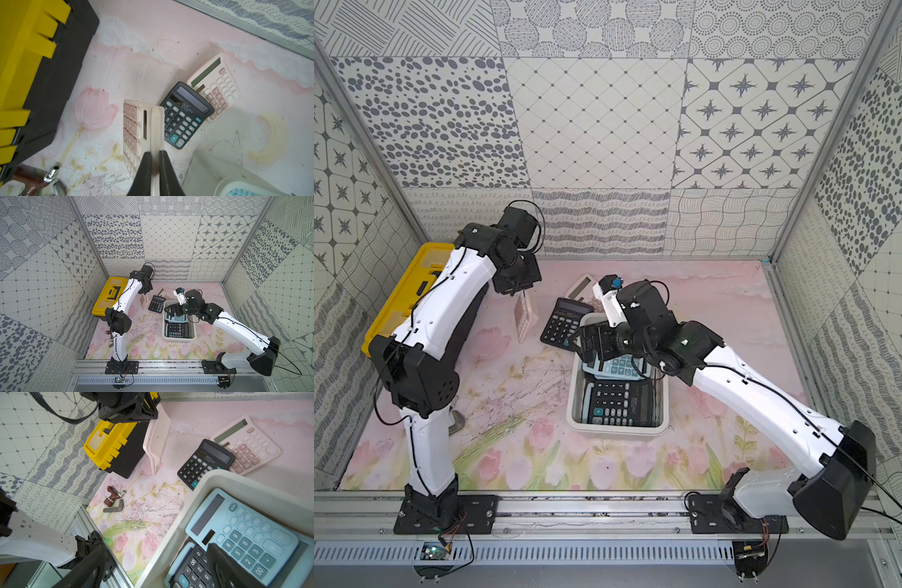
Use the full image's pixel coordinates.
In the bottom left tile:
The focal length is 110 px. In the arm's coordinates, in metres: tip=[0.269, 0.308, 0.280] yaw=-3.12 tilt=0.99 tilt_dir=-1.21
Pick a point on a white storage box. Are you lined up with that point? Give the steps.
White storage box: at (221, 478)
Where the gripper would land if it went straight down: (194, 547)
Error right in the picture ≈ 0.076 m
Error up in the picture ≈ 0.113 m
Picture right, in the arm's axes = (cos(yaw), sin(yaw)) = (cos(-3.12), sin(-3.12)) = (-1.000, -0.022)
Picture up, in the arm's axes = (-sin(yaw), cos(yaw)) = (0.022, -1.000)
Move = error right · picture right + error up · picture up = 0.076 · (-1.000, -0.022) + 0.113 · (0.022, -1.000) = (-0.074, -0.115) m
Target = tip + move = (0.269, 0.308) + (-0.074, -0.115) = (0.195, 0.193) m
Distance to move = √((-0.074)² + (-0.115)²) = 0.137 m
Lined up (within 0.02 m)? 0.137 ≥ 0.02, so no
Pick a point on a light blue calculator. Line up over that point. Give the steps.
Light blue calculator: at (246, 538)
Where the gripper would land if it went straight down: (194, 547)
Error right in the picture ≈ 0.098 m
Error up in the picture ≈ 0.016 m
Picture right, in the arm's axes = (cos(yaw), sin(yaw)) = (cos(-3.12), sin(-3.12)) = (-1.000, -0.022)
Picture up, in the arm's axes = (-sin(yaw), cos(yaw)) = (0.022, -1.000)
Move = error right · picture right + error up · picture up = 0.098 · (-1.000, -0.022) + 0.016 · (0.022, -1.000) = (-0.098, -0.018) m
Target = tip + move = (0.269, 0.308) + (-0.098, -0.018) = (0.171, 0.290) m
Distance to move = √((-0.098)² + (-0.018)²) = 0.100 m
Lined up already (within 0.02 m)? 0.100 ≥ 0.02, so no
